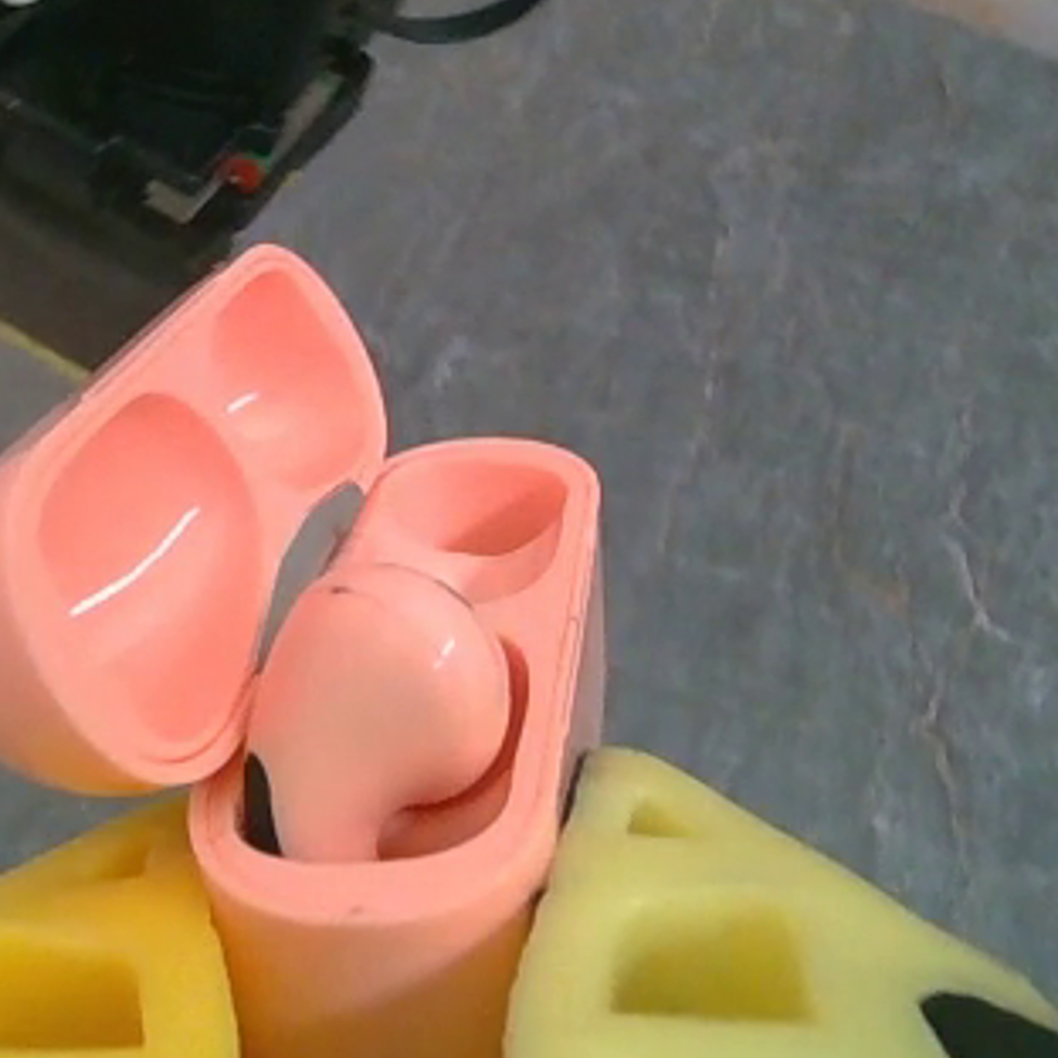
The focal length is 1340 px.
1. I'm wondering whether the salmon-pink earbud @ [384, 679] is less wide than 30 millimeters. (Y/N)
Y
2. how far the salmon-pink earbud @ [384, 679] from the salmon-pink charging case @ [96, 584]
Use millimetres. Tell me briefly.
approx 18 millimeters
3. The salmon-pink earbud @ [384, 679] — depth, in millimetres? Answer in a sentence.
That's 73 millimeters.
